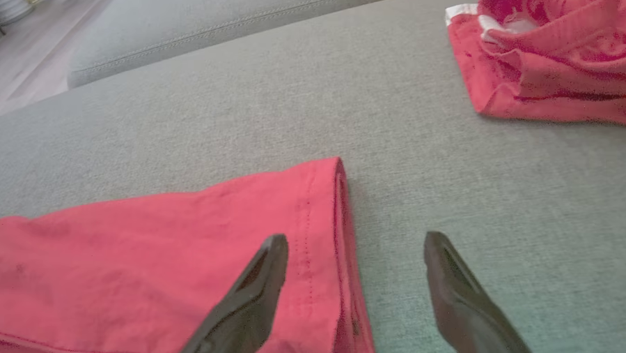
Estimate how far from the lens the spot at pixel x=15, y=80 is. The photo places the spot at pixel x=15, y=80 at a depth of 73.1 in.
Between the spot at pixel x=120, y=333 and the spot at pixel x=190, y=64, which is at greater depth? Checking the spot at pixel x=120, y=333 against the spot at pixel x=190, y=64, the farther from the camera turns out to be the spot at pixel x=190, y=64.
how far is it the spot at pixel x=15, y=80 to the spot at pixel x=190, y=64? A straight line from the spot at pixel x=15, y=80 to the spot at pixel x=190, y=64 would be 80.2 in long.
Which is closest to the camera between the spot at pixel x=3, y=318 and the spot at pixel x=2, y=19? Of the spot at pixel x=2, y=19 and the spot at pixel x=3, y=318, the one nearer the lens is the spot at pixel x=3, y=318.
